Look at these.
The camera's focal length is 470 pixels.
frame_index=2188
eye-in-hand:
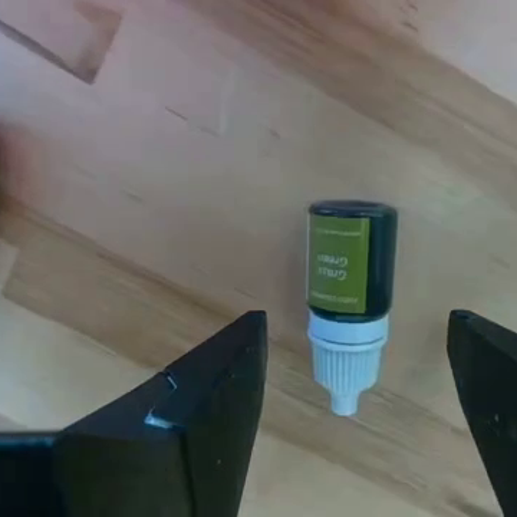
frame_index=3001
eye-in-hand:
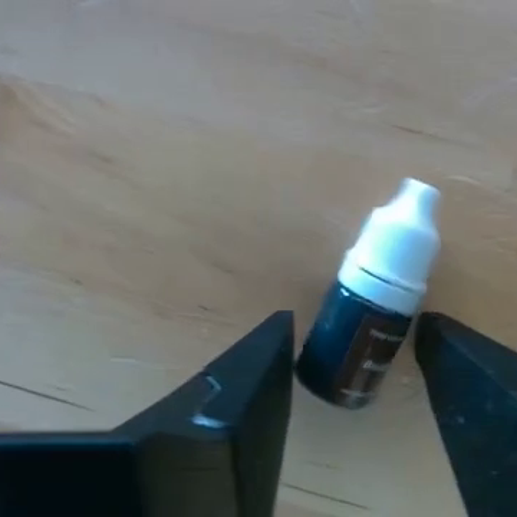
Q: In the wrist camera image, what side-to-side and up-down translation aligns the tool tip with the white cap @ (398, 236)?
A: right by 0 inches, up by 1 inch
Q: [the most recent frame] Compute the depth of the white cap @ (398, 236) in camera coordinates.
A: 3 inches
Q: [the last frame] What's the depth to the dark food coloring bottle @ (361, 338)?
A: 3 inches
